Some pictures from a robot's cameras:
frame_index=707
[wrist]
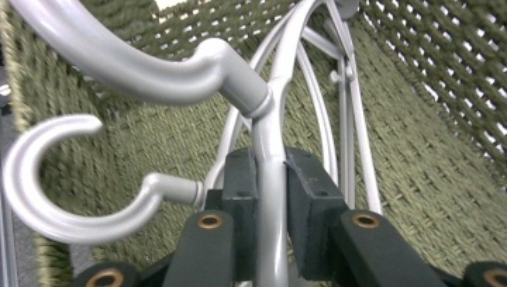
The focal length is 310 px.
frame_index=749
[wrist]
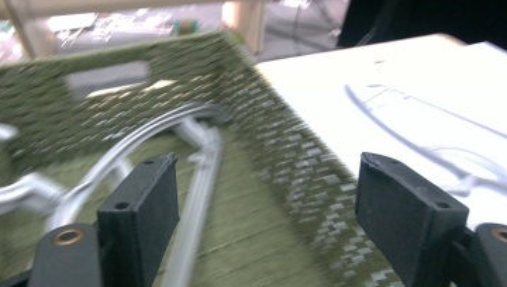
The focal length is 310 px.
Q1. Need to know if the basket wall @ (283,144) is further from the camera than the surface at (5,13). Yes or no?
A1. No.

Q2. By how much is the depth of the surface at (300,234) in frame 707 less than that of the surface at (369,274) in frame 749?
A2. 12.8 cm.

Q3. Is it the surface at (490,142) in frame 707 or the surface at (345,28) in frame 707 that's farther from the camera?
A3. The surface at (345,28) in frame 707.

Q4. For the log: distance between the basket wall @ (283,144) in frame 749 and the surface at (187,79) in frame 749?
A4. About 15.7 cm.

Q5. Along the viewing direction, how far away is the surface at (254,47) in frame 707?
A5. About 28.3 cm.

